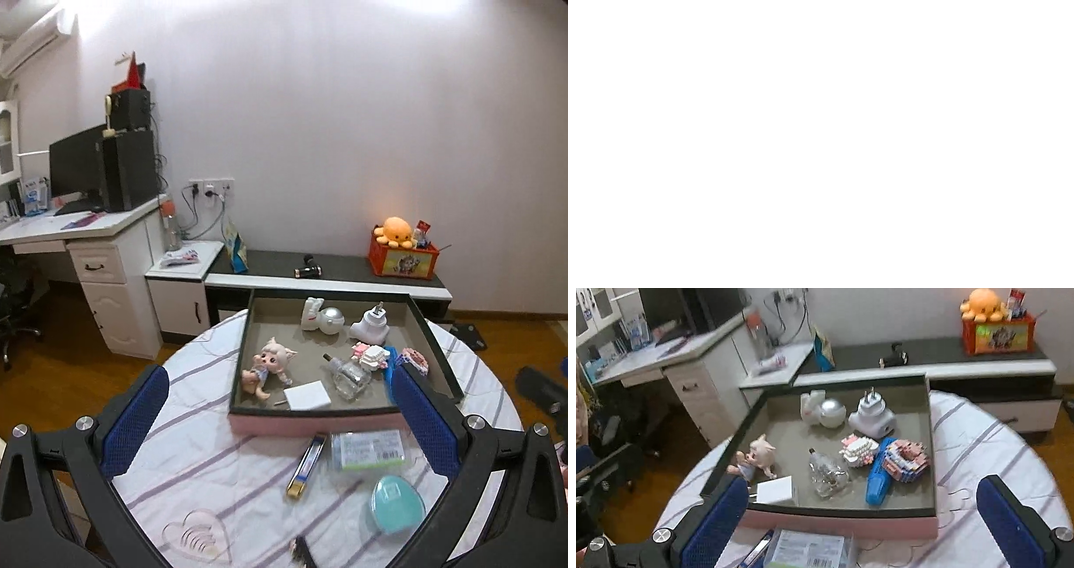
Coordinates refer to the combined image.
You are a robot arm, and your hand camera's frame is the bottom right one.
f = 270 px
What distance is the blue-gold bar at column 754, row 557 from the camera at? 24.6 cm
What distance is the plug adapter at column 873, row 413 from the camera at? 36.5 cm
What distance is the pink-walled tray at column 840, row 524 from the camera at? 24.9 cm
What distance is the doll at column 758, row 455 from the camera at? 34.7 cm
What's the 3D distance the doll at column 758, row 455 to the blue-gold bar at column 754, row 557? 14.1 cm
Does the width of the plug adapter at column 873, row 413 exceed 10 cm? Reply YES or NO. NO
